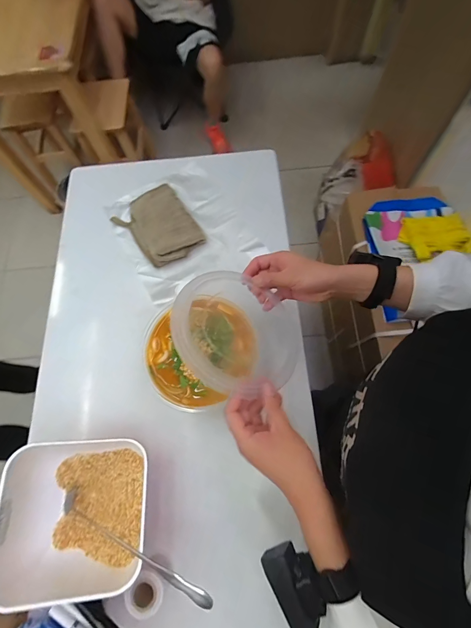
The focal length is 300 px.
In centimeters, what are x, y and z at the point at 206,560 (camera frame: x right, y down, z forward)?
(-4.2, 34.8, 42.9)

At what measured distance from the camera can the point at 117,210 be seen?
24.68 inches

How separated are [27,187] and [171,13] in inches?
51.33

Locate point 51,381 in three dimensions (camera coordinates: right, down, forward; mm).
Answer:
(-321, 119, 530)

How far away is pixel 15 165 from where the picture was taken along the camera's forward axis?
5.129 ft

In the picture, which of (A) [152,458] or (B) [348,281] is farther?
(A) [152,458]

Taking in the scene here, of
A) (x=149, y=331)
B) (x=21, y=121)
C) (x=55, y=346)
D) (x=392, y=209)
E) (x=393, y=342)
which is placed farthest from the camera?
(x=21, y=121)

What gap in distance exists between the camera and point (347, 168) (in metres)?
1.331

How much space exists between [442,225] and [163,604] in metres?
1.093

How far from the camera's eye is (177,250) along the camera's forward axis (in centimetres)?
56.7

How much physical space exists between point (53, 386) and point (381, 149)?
1578 millimetres

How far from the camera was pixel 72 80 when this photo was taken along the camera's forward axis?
1.198 meters

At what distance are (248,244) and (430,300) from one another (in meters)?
0.323

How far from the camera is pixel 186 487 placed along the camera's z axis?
482mm

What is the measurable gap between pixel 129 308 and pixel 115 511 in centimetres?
32.4

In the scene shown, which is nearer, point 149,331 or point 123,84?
point 149,331

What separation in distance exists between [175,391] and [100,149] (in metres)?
1.466

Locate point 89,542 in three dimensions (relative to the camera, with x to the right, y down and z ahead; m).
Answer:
(-0.199, 0.313, 0.414)

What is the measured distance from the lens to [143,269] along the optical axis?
1.908 ft

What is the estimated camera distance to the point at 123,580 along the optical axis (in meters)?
0.358

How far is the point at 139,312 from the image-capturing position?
22.24 inches

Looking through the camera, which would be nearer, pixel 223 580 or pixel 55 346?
pixel 223 580

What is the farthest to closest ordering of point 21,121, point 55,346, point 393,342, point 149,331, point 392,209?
point 21,121
point 392,209
point 393,342
point 55,346
point 149,331
